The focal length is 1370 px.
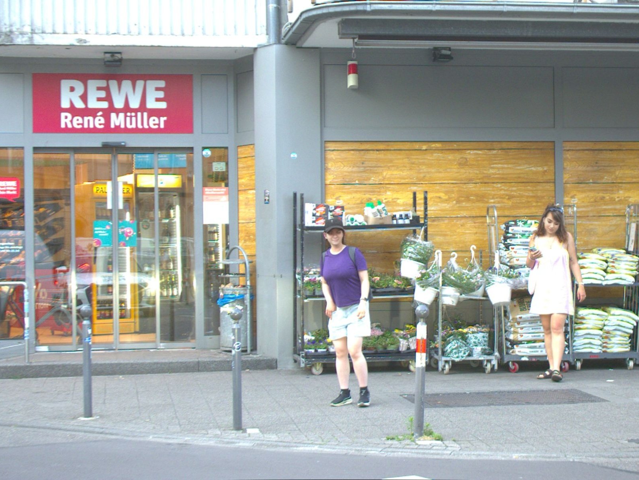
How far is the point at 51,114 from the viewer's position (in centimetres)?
1544

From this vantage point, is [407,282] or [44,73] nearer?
[407,282]

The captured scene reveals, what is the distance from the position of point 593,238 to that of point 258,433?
6.10m

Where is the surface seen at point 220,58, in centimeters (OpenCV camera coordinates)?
(-113, -205, 1563)

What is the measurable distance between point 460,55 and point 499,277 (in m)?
2.53

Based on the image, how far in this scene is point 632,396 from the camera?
1219 centimetres

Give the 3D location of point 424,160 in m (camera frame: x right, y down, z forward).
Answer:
(1.15, -0.87, 14.93)

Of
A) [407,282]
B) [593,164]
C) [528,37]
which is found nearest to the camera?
[528,37]

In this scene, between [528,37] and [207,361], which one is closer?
[528,37]

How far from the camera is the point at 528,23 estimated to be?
43.6 feet

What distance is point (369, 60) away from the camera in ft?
48.7

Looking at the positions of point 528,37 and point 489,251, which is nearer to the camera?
point 528,37

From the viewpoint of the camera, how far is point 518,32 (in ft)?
43.6

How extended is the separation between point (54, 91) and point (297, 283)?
11.7 ft

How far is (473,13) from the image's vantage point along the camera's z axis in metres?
13.0

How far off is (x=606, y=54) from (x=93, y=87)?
5778 millimetres

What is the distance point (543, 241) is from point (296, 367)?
300cm

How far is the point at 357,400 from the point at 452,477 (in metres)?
3.35

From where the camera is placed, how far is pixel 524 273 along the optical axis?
1397 centimetres

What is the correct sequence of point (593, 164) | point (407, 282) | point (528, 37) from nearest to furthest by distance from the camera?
point (528, 37) < point (407, 282) < point (593, 164)

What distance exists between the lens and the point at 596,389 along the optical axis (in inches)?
499

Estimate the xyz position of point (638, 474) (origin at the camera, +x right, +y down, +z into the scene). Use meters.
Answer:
(2.00, 1.46, 8.56)

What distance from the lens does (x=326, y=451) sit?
384 inches
